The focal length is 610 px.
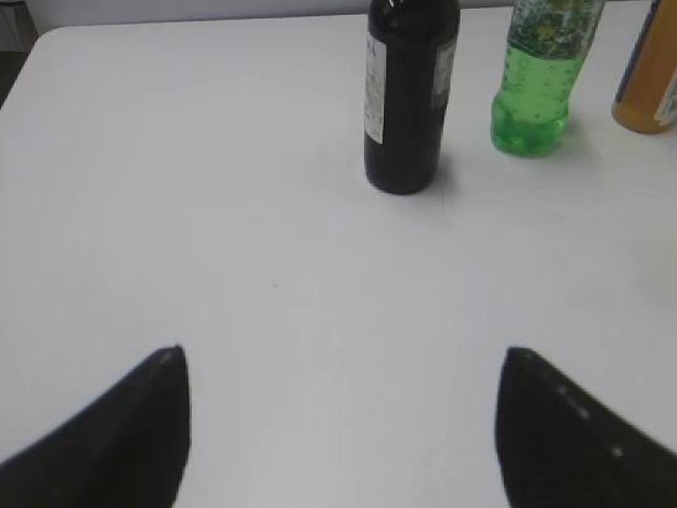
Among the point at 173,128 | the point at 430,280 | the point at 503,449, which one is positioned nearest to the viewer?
the point at 503,449

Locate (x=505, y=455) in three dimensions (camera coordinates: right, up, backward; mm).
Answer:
(31, -37, -115)

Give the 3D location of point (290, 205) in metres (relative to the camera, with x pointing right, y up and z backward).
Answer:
(-0.037, 0.037, -0.459)

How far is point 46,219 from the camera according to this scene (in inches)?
17.58

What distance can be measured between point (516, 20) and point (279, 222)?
0.739 ft

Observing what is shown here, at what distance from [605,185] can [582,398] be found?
0.423 m

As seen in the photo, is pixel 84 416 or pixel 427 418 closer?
pixel 84 416

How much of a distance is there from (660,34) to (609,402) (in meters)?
0.280

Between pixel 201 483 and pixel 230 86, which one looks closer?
pixel 201 483

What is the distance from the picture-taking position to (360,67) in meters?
0.581

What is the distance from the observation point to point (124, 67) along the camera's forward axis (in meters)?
0.578

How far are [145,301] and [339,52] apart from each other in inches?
13.05

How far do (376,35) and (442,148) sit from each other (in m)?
0.147

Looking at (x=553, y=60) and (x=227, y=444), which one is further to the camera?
(x=553, y=60)

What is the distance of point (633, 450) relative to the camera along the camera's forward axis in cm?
8.3

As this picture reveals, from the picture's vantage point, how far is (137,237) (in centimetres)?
43.6

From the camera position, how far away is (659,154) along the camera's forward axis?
502 mm

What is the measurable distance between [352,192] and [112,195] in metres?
0.184

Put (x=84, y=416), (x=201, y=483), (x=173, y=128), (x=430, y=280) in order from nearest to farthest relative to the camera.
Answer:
(x=84, y=416) → (x=201, y=483) → (x=430, y=280) → (x=173, y=128)

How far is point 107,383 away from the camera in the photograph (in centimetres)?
36.1

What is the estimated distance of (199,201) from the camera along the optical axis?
0.461 meters

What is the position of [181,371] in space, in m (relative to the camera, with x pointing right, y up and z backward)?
(-0.029, -0.022, -0.115)

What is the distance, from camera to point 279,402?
1.162ft
